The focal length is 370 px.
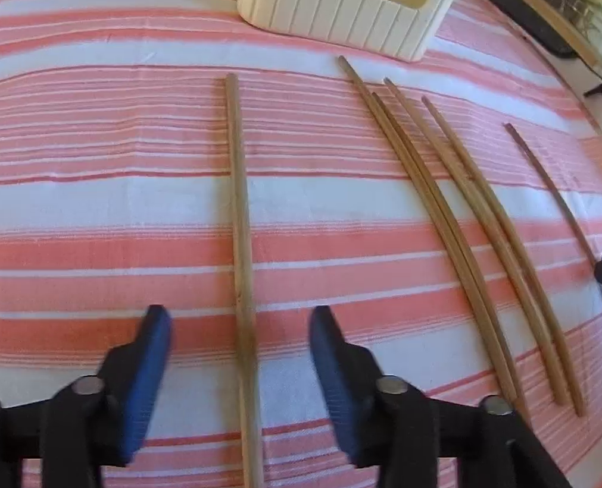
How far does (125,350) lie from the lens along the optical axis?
0.275 feet

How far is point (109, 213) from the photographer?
13.3cm

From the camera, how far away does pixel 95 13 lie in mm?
192

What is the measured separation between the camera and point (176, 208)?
0.473 feet

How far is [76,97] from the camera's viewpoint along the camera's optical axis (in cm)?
15.5

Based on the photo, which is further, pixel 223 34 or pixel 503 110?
pixel 503 110

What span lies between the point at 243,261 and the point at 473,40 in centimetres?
39.9

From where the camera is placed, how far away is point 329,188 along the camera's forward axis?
0.174 metres

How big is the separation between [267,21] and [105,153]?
15.6 cm

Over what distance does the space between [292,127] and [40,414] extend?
0.558ft

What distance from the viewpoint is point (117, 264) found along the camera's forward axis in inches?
4.92

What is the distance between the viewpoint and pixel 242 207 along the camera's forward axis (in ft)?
0.506

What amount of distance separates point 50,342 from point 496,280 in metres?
0.209

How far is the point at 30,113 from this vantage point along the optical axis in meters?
0.141

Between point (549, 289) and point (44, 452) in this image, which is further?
point (549, 289)

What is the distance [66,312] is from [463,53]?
0.403 m

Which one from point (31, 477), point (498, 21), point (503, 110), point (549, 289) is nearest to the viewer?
point (31, 477)

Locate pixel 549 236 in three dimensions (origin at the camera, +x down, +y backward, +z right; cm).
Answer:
(-0.2, -22.1, 18.1)

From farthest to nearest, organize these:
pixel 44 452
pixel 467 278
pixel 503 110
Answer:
pixel 503 110, pixel 467 278, pixel 44 452

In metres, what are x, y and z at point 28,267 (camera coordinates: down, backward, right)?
(0.011, -0.111, -0.102)

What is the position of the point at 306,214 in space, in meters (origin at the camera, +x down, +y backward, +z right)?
(-0.013, -0.163, 0.003)

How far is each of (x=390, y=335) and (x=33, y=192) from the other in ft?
0.537
